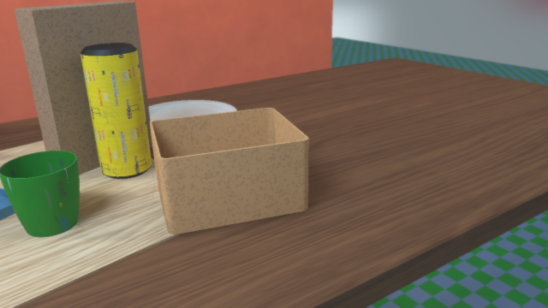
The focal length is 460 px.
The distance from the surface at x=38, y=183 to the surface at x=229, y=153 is 15cm.
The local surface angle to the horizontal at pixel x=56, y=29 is 90 deg.
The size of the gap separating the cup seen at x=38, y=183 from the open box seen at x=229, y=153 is 6cm.
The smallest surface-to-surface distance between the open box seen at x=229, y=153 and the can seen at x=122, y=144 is 3cm.
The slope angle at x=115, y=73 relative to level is 90 deg.
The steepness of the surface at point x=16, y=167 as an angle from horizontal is 87 deg.
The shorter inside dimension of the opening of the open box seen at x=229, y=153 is 10cm.
